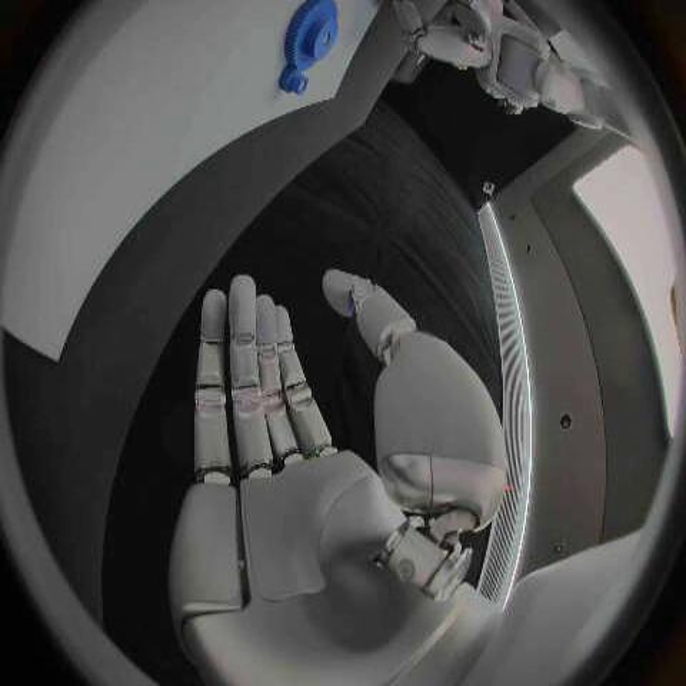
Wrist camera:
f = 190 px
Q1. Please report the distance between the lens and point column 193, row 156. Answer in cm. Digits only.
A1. 9.2

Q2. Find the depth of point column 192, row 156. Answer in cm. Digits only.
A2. 9.1

